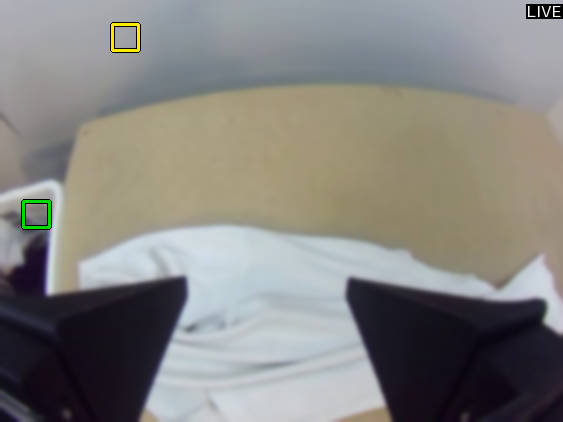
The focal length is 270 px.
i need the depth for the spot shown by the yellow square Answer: 36.6cm
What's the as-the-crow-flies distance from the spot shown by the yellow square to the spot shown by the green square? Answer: 41.3cm
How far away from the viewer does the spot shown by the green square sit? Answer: 40.2cm
